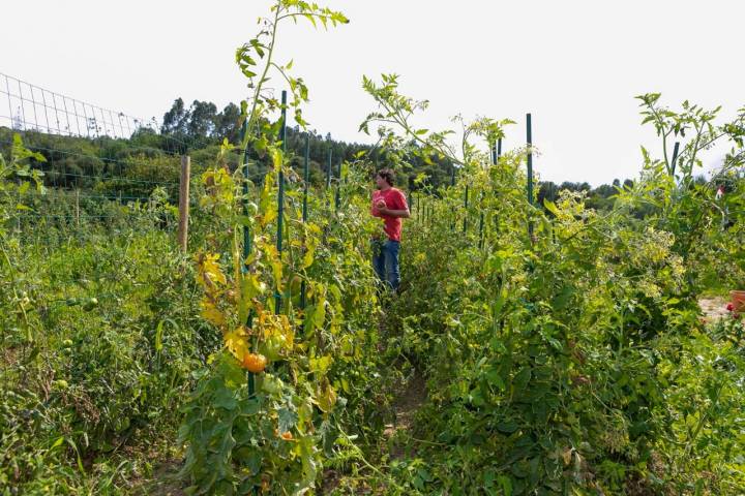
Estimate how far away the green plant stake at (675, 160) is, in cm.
273.8
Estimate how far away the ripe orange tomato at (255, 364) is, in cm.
174.2
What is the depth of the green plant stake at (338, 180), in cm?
398.2
